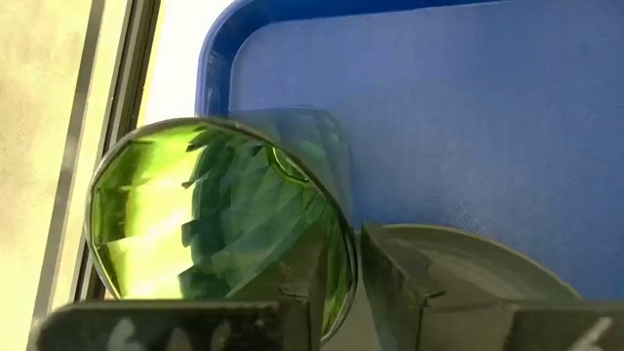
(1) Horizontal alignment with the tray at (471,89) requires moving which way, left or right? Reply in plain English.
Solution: To bring the tool in line with the tray at (471,89), nudge it right.
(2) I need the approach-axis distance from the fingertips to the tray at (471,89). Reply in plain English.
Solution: Only counting the approach direction, the tray at (471,89) is forward of the fingertip plane by 14.2 cm.
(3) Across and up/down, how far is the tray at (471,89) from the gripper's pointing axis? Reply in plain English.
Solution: To center the tray at (471,89) on the tool axis, the gripper moves 10.4 cm to the right and 3.9 cm up.
